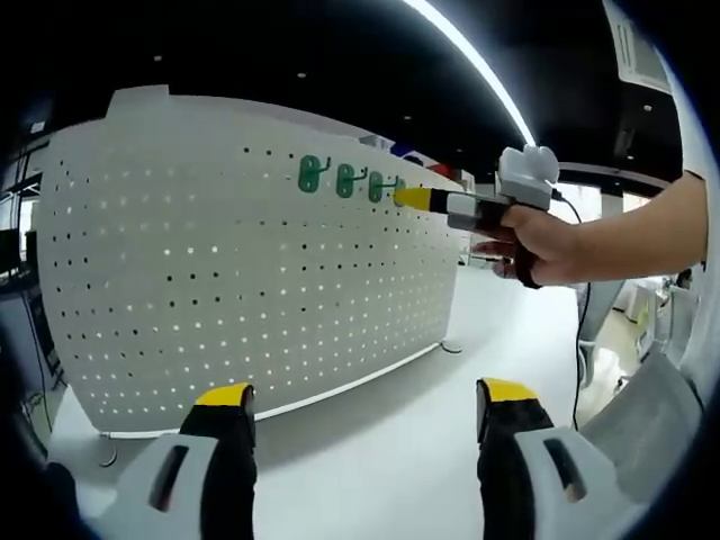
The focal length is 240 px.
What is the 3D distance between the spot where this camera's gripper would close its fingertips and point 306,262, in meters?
0.18

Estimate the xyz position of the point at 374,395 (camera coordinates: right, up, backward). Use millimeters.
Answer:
(18, -195, -351)

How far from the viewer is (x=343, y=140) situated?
0.27m

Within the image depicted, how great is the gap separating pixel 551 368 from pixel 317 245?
0.56 m

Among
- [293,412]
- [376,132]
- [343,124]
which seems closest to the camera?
[293,412]

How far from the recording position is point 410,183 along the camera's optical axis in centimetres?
36.2

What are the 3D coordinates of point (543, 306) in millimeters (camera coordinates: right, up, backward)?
(828, -145, -850)

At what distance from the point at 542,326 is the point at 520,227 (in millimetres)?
659

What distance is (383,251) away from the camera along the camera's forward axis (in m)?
0.35

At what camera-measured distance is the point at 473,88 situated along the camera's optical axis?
2051mm

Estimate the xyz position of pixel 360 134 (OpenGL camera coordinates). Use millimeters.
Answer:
(-31, 2072, -3085)

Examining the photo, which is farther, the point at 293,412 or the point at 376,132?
the point at 376,132

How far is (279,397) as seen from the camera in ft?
0.93

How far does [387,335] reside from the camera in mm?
401

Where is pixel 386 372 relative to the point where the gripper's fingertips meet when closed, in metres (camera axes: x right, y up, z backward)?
(0.047, -0.132, -0.293)

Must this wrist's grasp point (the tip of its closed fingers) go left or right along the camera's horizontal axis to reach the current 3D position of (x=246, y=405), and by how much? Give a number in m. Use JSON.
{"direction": "left", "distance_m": 0.049}

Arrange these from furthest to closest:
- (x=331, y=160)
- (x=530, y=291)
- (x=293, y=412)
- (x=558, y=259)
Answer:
(x=530, y=291)
(x=293, y=412)
(x=331, y=160)
(x=558, y=259)

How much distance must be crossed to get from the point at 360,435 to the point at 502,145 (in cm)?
476.3

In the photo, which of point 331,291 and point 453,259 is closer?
point 331,291

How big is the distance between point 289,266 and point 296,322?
7.1cm

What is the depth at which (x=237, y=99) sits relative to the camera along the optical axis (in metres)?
1.88

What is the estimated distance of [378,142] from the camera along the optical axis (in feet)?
8.93

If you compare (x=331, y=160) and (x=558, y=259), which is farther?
(x=331, y=160)

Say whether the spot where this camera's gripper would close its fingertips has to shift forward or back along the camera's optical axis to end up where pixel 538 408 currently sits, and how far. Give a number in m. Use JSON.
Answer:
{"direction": "back", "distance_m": 0.059}

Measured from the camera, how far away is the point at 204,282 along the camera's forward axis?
7.95 inches

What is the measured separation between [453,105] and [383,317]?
3.44m

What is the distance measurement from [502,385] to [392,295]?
29.6cm
